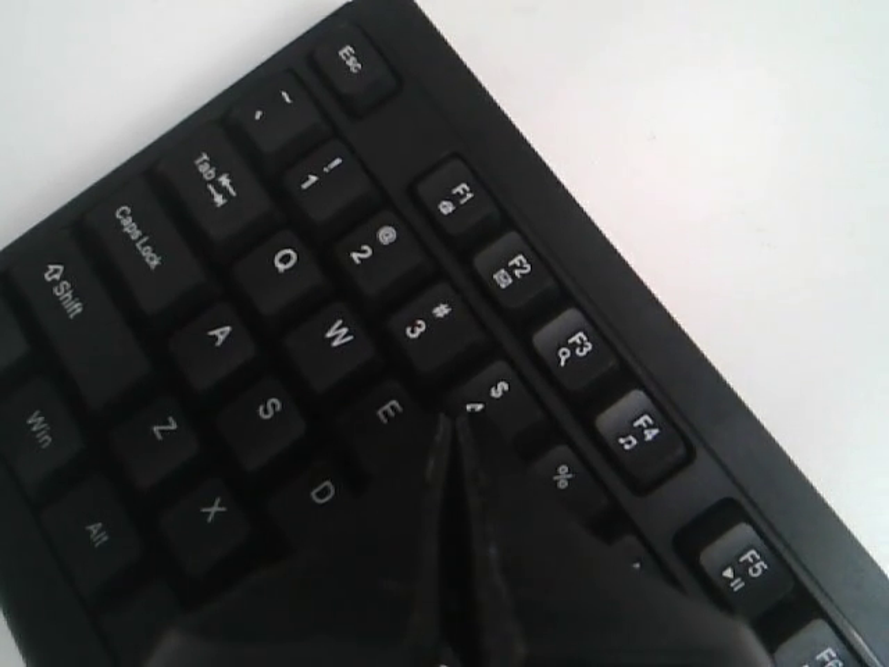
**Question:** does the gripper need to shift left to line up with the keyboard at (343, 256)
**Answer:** Yes

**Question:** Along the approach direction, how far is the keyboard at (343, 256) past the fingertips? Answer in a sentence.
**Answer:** Counting only the direction the gripper points, the keyboard at (343, 256) is ahead of the jaw tips by 1.3 inches.

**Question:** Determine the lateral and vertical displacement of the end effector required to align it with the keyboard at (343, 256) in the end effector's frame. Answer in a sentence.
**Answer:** To line the gripper up with the keyboard at (343, 256) in its own frame, it should move 0.8 inches left and 1.4 inches up.

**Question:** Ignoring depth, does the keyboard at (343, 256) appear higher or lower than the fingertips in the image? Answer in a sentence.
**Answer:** The keyboard at (343, 256) is higher in the image.

